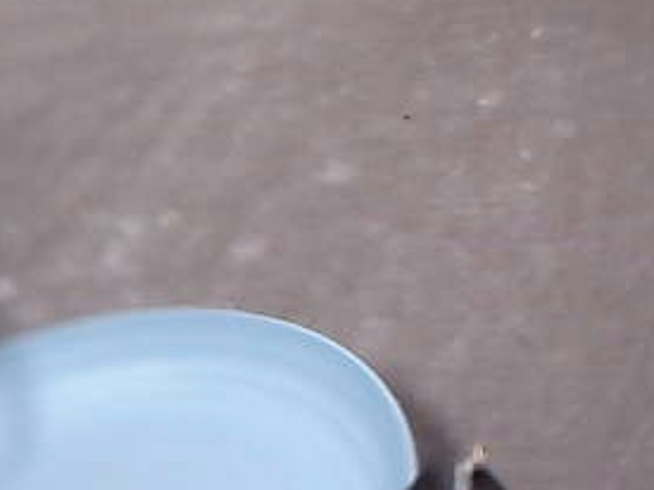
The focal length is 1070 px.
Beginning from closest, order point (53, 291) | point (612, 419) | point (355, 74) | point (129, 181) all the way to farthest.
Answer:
point (612, 419) < point (53, 291) < point (129, 181) < point (355, 74)

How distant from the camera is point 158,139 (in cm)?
55.6

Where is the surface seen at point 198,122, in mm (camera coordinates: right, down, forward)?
(-65, -63, 563)

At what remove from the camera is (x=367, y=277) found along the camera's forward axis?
1.320 feet

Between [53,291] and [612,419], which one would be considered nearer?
[612,419]

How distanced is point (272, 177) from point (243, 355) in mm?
156

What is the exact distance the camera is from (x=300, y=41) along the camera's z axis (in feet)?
2.079

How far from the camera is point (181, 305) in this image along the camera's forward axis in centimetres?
41.6

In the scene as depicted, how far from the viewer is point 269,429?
1.089ft

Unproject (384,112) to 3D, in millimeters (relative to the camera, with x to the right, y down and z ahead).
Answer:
(28, -65, 527)

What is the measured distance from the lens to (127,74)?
0.644 m

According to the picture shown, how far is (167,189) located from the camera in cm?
50.4

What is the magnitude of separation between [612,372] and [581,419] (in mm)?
23

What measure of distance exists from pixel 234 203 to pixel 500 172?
118 mm

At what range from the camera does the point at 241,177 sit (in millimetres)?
498

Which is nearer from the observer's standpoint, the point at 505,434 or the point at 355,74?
the point at 505,434

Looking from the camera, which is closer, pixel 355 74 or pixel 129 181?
pixel 129 181

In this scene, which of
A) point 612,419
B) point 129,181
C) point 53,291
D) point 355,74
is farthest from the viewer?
point 355,74

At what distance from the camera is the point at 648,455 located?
29.1 centimetres

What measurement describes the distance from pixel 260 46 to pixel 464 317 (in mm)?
318

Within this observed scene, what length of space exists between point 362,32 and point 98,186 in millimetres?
192

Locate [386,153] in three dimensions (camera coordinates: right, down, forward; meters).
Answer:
(0.027, -0.042, 0.487)

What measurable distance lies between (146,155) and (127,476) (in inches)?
9.38
